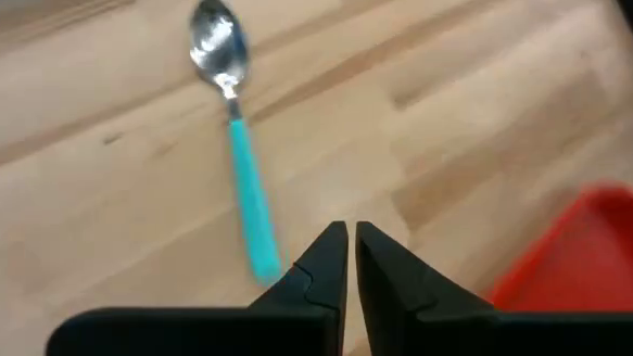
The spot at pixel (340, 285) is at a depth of 6.7 cm.
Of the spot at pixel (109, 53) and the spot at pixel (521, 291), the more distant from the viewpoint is the spot at pixel (521, 291).
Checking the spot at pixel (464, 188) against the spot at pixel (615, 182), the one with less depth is the spot at pixel (464, 188).
